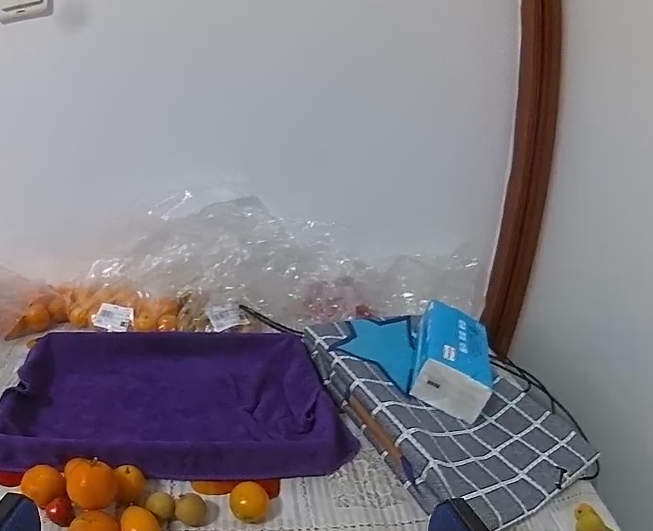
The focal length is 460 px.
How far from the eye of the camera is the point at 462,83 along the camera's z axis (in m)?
0.70

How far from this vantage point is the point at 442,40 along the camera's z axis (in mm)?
669

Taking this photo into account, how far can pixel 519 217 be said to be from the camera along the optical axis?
2.468 feet

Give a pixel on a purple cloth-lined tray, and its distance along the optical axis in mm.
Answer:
[167,405], 456 mm

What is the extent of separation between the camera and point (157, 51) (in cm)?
58.9

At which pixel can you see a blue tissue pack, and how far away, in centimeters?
(450, 359), 48.8 centimeters

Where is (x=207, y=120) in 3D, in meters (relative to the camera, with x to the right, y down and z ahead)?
(-0.164, -0.219, 0.639)

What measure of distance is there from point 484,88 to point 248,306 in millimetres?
534

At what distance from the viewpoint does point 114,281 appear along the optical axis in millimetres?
633

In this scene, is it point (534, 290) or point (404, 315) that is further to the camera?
point (534, 290)

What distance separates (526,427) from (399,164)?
0.43m

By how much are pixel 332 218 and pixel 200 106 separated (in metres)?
0.27

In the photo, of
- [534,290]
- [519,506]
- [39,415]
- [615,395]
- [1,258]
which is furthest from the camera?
[534,290]

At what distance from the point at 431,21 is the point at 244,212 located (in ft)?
1.44

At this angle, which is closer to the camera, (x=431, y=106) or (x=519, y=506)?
(x=519, y=506)

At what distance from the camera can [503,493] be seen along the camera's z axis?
37.5cm

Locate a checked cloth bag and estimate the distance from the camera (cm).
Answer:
(472, 427), 48.6 cm

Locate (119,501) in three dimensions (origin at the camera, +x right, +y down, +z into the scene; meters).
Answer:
(-0.167, 0.190, 0.310)

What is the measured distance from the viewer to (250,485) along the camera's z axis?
34.3 centimetres

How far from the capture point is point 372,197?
730mm
